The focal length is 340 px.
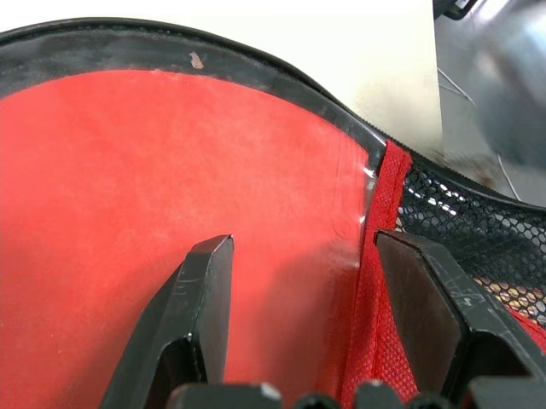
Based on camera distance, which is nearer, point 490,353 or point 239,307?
point 490,353

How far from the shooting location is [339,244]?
0.410 feet

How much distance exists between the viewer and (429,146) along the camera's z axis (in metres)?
0.185

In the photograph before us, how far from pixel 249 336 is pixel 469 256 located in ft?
0.309

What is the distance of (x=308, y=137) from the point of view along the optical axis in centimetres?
14.0

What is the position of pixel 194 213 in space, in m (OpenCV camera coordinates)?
(-0.027, 0.003, 0.116)

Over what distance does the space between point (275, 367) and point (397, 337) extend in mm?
40

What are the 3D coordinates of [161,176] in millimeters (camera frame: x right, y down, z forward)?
(-39, -10, 118)

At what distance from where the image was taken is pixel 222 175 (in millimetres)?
126

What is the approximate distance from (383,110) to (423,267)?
0.452 ft

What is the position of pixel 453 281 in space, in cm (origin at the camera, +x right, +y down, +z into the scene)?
(3.8, 1.6, 7.0)

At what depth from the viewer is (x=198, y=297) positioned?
0.068 metres

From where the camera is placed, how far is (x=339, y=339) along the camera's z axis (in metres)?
0.108

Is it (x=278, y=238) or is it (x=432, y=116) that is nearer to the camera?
(x=278, y=238)

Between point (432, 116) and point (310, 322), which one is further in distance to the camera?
point (432, 116)

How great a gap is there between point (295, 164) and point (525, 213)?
0.097m

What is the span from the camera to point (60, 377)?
0.084 m

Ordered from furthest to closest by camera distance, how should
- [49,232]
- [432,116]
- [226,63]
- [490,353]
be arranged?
1. [432,116]
2. [226,63]
3. [49,232]
4. [490,353]

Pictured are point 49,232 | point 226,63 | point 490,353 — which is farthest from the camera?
point 226,63

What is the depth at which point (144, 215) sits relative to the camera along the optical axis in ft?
0.359

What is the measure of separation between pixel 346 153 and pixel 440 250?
0.224ft

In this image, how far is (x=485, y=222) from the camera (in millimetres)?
136
